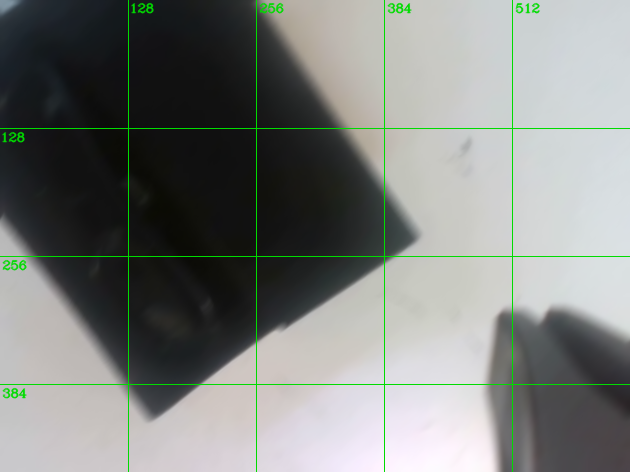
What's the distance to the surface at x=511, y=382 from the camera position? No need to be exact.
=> 4 inches
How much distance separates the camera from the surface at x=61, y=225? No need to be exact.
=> 10 inches
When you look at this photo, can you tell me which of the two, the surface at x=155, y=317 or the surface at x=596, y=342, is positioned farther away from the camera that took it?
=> The surface at x=155, y=317
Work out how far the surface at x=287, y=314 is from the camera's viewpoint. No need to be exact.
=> 10 inches
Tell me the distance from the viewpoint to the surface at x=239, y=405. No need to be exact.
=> 13 inches
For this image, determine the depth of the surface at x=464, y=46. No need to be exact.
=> 13 inches
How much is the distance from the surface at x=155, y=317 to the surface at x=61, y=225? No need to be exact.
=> 2 inches
